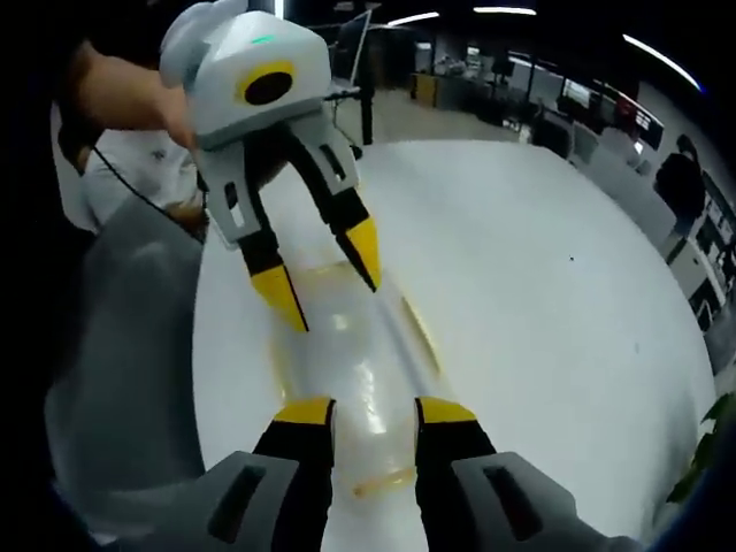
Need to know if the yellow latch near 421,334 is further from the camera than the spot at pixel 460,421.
yes
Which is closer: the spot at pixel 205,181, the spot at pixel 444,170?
the spot at pixel 205,181
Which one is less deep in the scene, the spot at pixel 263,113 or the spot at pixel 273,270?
the spot at pixel 263,113
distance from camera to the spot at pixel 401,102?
3720 millimetres
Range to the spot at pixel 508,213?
392 millimetres
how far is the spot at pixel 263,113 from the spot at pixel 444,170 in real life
472 millimetres
